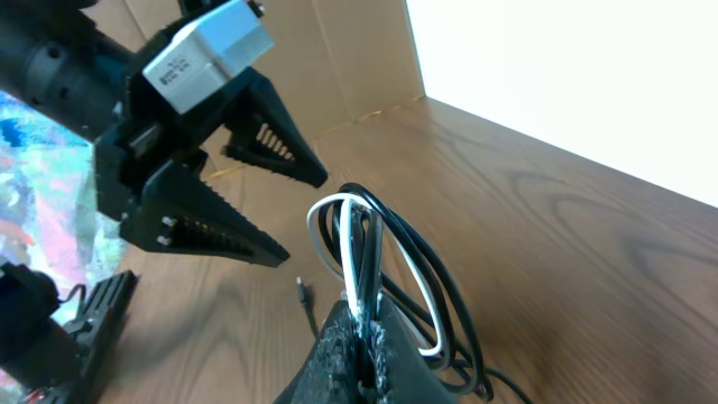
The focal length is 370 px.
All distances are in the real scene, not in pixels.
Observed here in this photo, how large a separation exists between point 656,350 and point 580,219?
0.178 meters

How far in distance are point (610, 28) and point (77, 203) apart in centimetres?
113.6

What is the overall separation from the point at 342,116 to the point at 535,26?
544mm

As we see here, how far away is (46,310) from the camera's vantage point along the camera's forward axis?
41.2cm

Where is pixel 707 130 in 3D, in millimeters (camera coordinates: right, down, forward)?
(361, -71, 371)

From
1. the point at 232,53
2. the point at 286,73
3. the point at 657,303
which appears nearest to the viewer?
the point at 232,53

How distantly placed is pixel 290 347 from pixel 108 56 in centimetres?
32.5

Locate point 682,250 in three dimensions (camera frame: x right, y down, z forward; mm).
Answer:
(324, 51, 357)

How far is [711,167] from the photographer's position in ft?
1.251

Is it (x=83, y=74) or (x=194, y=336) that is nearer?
(x=83, y=74)

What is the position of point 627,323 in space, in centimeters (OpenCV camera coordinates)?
(23.6, 10.7, 31.2)

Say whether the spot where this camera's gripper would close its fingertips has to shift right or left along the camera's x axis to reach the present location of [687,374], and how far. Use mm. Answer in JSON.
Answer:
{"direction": "right", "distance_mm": 247}

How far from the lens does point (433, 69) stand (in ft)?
2.991

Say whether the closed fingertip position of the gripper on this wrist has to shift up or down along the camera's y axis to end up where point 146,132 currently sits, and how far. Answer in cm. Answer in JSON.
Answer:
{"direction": "up", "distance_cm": 6.9}

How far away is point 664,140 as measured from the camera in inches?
16.44

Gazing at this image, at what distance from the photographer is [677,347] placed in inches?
11.26

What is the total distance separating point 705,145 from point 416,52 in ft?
2.286

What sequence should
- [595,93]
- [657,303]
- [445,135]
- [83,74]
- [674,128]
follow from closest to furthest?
[83,74] → [657,303] → [674,128] → [595,93] → [445,135]

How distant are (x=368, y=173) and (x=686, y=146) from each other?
1.519 feet

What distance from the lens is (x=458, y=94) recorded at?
2.768 feet

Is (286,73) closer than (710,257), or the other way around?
(710,257)

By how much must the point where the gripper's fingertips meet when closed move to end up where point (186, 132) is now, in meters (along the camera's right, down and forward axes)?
(-0.091, -0.071, 0.101)

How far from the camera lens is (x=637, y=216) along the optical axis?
1.355 ft

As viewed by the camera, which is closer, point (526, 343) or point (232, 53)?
point (232, 53)

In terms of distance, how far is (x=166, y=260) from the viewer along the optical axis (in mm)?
656

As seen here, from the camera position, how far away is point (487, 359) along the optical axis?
12.75 inches

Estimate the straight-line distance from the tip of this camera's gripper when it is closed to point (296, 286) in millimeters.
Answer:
410
